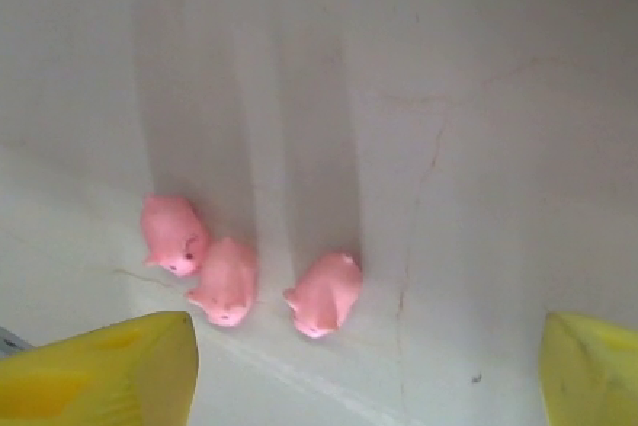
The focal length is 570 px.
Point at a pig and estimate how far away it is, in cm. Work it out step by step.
Position in the image: (326, 292)
Endpoints: (296, 327), (356, 263)
Size in the image = √((356 - 296)² + (327 - 263)²) = 88 px
Actual size ≈ 4.4 cm
Distance from the camera = focal length × actual size / size in the image = 570 × 4.4 / 88 = 28.5 cm
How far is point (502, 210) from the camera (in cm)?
29.5
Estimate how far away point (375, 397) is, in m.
0.299
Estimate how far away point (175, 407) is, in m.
0.086
